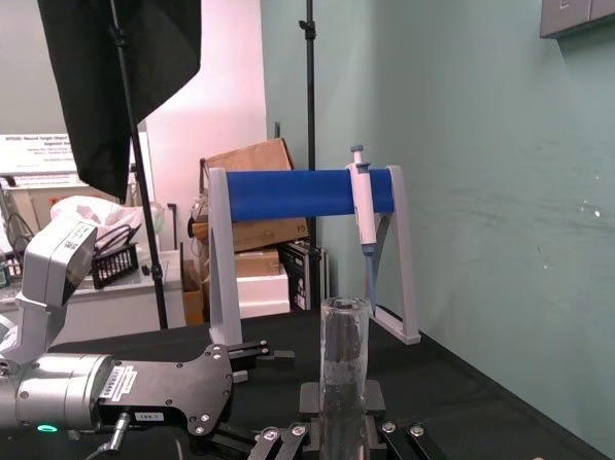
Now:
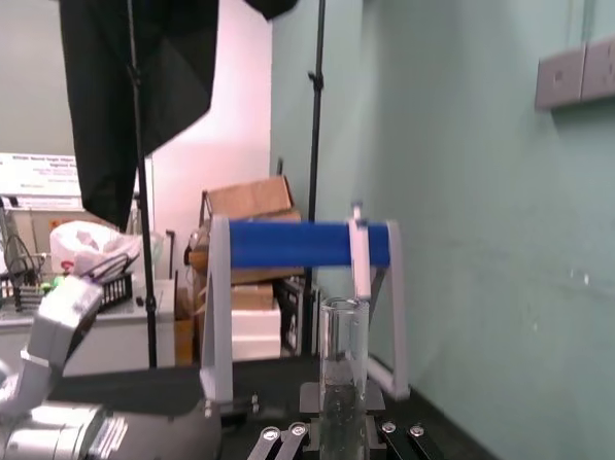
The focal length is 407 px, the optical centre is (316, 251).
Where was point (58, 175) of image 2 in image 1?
[53, 154]
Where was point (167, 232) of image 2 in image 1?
[168, 204]
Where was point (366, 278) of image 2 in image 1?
[370, 224]
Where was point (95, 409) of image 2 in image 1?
[102, 357]
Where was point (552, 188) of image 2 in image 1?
[560, 122]
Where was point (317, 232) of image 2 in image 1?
[318, 179]
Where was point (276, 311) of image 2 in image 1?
[283, 275]
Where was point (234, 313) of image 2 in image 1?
[241, 278]
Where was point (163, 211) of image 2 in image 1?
[163, 186]
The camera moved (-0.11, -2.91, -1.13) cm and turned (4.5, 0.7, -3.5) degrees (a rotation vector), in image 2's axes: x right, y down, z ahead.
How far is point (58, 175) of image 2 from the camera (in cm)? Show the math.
Match in image 1: (53, 154)
Lens distortion: small
Without the rotation = (53, 154) rotated by (-4.5, -0.7, 3.5) degrees = (56, 171)
Disparity in y = 171 - 175 = -4 px, too small to triangulate
Depth ≈ 247.8 cm
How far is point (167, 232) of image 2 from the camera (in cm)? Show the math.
Match in image 1: (168, 204)
Lens distortion: small
Without the rotation = (168, 204) rotated by (-4.5, -0.7, 3.5) degrees = (166, 227)
Disparity in y = 227 - 232 = -5 px, too small to triangulate
Depth ≈ 260.8 cm
